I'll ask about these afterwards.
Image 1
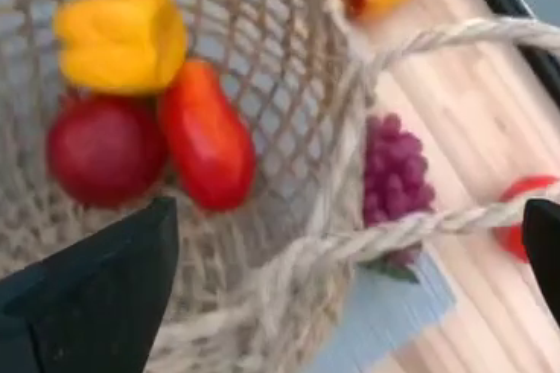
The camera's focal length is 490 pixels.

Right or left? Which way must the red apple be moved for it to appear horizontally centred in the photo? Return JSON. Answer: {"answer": "right"}
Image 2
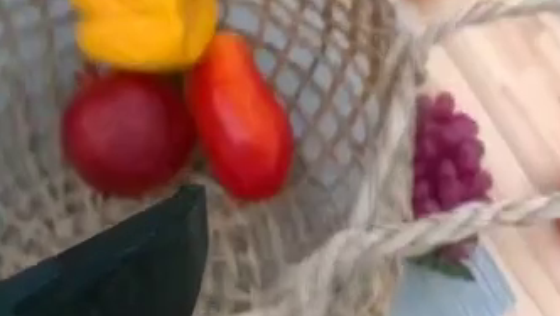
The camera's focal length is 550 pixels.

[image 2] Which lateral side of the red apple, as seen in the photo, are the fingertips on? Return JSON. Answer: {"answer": "right"}
